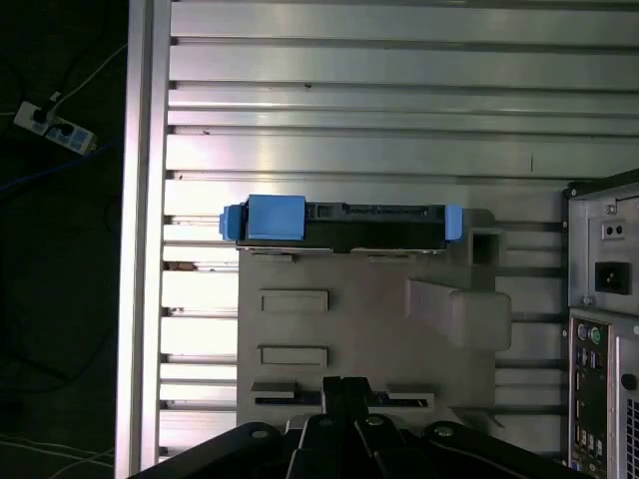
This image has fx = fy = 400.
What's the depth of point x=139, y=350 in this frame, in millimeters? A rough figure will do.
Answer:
About 343 millimeters.
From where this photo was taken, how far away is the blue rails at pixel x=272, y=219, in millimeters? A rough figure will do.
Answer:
About 183 millimeters.
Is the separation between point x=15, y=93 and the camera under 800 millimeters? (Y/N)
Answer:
N.
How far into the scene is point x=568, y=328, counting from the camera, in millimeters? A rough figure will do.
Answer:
About 333 millimeters.
